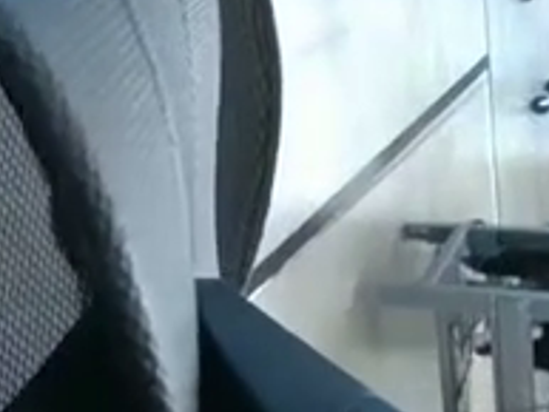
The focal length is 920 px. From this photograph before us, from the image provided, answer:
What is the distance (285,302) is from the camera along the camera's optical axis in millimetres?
2772

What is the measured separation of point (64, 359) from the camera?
0.262ft

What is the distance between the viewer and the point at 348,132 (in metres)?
3.160

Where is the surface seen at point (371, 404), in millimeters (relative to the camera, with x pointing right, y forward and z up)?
(7, 77, -16)

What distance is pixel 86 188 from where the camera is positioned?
7.4 cm

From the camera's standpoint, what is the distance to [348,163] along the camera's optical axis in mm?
3171

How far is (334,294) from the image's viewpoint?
3090mm

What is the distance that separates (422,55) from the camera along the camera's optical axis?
152.53 inches

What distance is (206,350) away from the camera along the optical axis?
8.8 cm

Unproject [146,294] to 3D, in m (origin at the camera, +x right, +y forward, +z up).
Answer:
(-0.011, 0.078, -0.008)

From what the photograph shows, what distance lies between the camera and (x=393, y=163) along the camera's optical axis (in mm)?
3583
